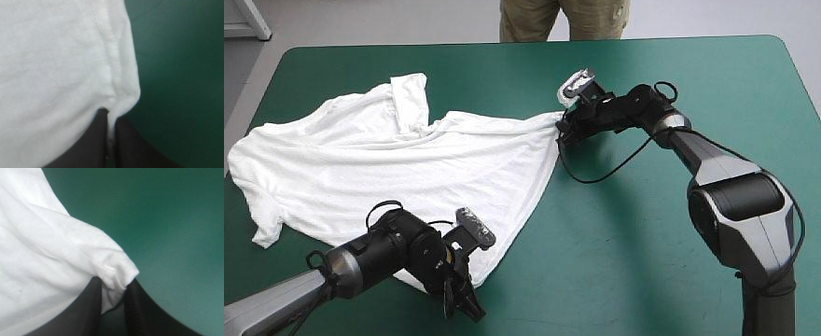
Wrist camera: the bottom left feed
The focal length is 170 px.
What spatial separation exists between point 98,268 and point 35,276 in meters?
0.05

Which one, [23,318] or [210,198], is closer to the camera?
[23,318]

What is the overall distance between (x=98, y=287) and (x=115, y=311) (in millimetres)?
31

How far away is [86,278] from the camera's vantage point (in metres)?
0.12

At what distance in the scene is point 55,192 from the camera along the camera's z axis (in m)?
0.17

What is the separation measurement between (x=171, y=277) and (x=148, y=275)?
0.02m

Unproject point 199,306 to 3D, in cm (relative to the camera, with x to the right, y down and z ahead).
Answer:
(6.0, 4.3, 12.0)

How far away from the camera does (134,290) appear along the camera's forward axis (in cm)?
9.8

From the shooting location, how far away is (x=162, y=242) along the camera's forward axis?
0.462 feet

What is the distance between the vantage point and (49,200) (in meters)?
0.16

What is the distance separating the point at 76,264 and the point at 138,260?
0.05m

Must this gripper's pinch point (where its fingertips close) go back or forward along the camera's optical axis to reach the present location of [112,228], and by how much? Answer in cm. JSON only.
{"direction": "forward", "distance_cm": 2.6}

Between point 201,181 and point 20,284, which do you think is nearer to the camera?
point 20,284

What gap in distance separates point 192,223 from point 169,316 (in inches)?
3.83

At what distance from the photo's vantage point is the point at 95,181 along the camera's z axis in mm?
170

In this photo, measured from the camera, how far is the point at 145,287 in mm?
127

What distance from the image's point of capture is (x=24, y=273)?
0.420 feet

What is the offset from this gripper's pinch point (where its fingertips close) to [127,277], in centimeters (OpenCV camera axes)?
(0.9, -1.0, -0.7)

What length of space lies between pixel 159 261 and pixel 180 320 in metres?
0.04

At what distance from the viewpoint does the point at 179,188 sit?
0.16m

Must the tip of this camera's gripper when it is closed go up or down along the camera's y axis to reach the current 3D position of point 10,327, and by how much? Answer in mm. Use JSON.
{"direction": "down", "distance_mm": 24}

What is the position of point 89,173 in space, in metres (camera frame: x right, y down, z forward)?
(-0.022, -0.070, 0.175)

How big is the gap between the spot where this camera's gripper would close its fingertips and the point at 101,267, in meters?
0.02

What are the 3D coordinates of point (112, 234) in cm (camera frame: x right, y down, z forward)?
(0.1, -0.8, 14.6)
